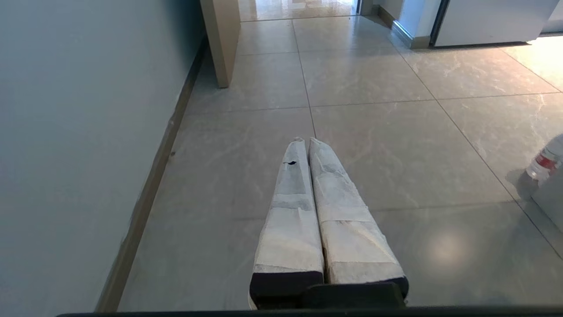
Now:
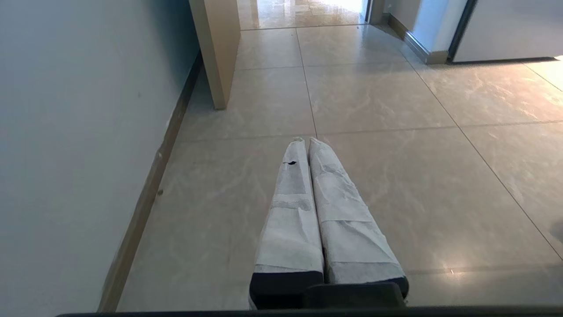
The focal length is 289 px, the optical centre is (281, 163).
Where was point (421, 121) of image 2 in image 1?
[403, 95]
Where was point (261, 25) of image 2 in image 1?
[259, 17]
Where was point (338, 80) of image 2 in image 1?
[330, 63]
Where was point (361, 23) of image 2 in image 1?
[353, 14]
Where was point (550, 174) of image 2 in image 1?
[511, 135]
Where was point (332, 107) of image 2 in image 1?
[324, 85]
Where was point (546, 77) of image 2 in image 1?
[517, 59]
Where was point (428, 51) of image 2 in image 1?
[412, 36]
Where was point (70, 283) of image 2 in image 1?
[109, 203]
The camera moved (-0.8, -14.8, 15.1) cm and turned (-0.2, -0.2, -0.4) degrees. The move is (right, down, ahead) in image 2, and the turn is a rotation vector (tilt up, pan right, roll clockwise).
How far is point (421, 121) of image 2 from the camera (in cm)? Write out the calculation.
Match in image 1: (403, 95)
Lens distortion: small
Without the rotation = (403, 95) rotated by (0.2, 0.2, 0.4) degrees = (405, 95)
Shift in y = 95 − 121 = -26 px
Pixels from centre = 95 − 163 = -68 px
Depth = (focal length × move down − pixels from centre × move ahead) / shift = (289 × (-14.8) − (-68) × 15.1) / (-26) = (-4277.2 − (-1026.8)) / (-26) = -3250.4 / (-26) = 125.0 cm
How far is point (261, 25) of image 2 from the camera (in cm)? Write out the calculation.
Match in image 1: (259, 17)
Lens distortion: small
Without the rotation = (259, 17) rotated by (0.2, 0.2, 0.4) degrees = (261, 16)
Shift in y = 16 − 25 = -9 px, too small to triangulate
Depth ≈ 213.8 cm
